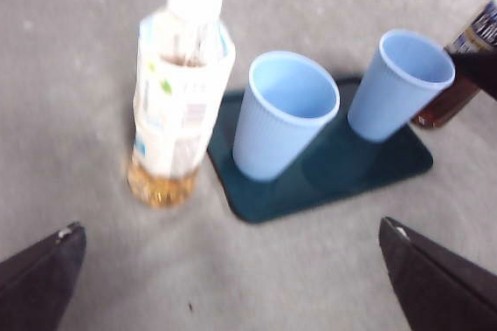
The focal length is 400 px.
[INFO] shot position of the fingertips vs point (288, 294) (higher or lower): higher
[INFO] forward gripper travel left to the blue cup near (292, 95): 273 millimeters
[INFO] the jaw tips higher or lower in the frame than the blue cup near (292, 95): lower
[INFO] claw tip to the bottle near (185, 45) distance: 148 millimeters
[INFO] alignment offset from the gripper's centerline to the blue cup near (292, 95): 56 millimeters right; 28 millimeters down
